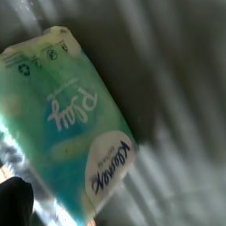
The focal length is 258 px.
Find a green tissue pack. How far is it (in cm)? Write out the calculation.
Position in the image: (49, 133)
Opposite edges: (3, 51), (108, 199)
Apparent size = √((108 - 3)² + (199 - 51)²) = 181 px
True size ≈ 7.2 cm
Distance = focal length · true size / apparent size = 258 · 7.2 / 181 = 10.3 cm
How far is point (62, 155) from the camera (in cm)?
9.7
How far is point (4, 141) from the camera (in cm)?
9.0
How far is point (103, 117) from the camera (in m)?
0.115
